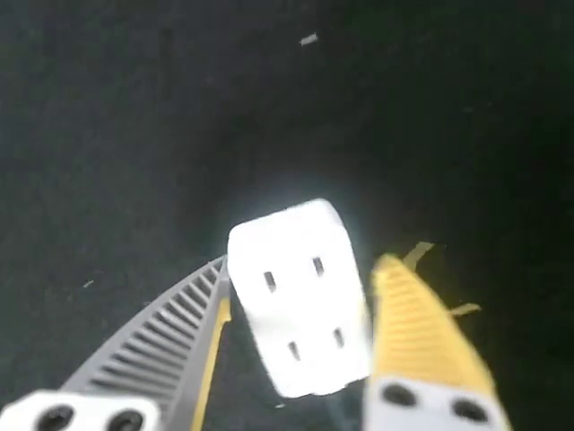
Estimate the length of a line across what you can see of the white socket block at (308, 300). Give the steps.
Actual span: about 3.2 cm
Edge pixels: (248, 321), (361, 283)
Apparent span = sqrt((361 - 248)^2 + (321 - 283)^2) = 119 px
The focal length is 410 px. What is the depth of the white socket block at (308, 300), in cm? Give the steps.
Distance = focal length * actual span / apparent span = 410 * 3.2 / 119 = 11.0 cm
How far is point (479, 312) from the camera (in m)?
0.117
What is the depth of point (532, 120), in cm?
10.2
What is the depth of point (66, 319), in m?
0.120
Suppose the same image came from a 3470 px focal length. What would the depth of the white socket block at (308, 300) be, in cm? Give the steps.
Distance = focal length * actual span / apparent span = 3470 * 3.2 / 119 = 93.3 cm
